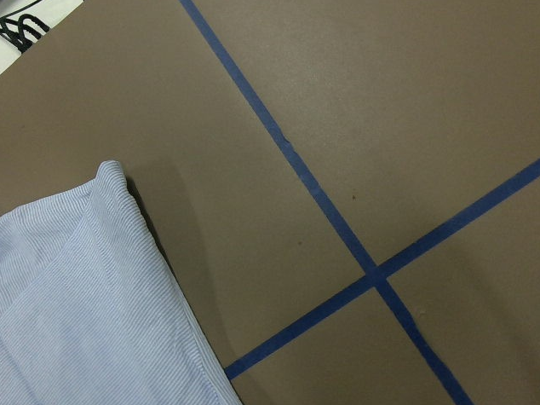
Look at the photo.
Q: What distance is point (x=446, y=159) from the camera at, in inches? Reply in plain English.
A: The camera sees point (x=446, y=159) at a depth of 11.4 in.
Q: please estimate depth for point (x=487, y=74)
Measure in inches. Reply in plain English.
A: From where the picture was taken, point (x=487, y=74) is about 11.5 in away.
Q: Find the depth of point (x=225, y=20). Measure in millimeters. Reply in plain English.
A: Along the camera's viewing axis, point (x=225, y=20) is 368 mm out.
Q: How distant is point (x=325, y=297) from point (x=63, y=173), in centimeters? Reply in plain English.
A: Measured point to point, point (x=63, y=173) and point (x=325, y=297) are 28.0 cm apart.
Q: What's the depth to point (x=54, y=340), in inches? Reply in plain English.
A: Point (x=54, y=340) is at a depth of 13.7 in.
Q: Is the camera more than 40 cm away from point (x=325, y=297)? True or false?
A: false
